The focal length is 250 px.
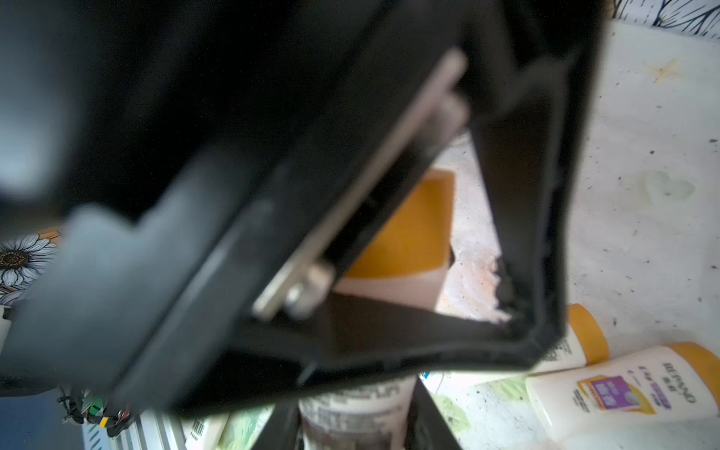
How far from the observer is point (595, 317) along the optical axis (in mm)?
218

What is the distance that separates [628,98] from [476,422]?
351mm

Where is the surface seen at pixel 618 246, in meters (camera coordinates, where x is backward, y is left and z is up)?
(-0.229, -0.242, -0.009)

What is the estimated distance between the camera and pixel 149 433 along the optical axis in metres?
0.327

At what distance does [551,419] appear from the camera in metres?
0.186

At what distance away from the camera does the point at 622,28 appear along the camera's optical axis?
30.4 centimetres

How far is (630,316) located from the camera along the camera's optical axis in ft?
0.691

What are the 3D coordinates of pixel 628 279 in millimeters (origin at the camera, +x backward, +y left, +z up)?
(-219, -240, -36)

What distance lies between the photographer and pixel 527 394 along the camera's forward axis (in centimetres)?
21.4

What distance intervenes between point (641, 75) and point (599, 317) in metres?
0.260

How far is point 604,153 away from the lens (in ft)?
0.857

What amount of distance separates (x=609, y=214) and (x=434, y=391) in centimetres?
22.9

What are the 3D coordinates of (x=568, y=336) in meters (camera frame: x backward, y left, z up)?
(-0.200, -0.171, -0.075)

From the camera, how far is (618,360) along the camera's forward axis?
0.194 m

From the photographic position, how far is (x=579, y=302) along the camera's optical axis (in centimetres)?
22.5
